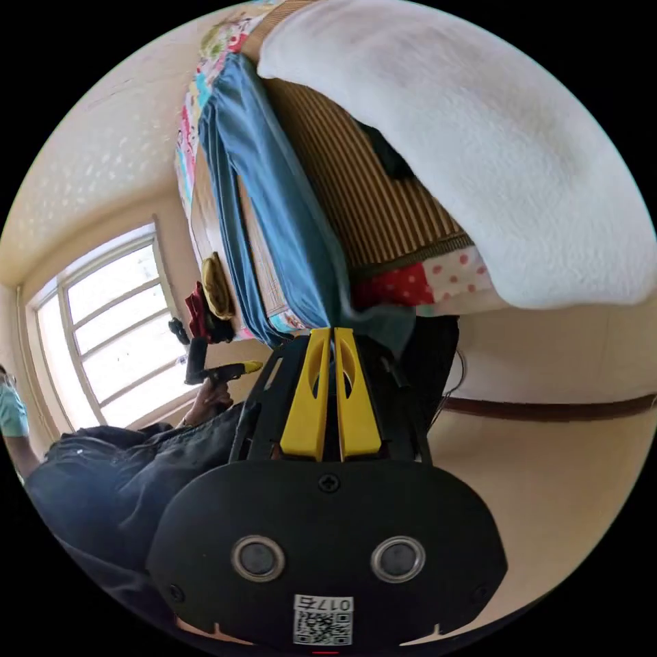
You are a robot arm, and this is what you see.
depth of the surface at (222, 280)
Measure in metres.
0.681 metres
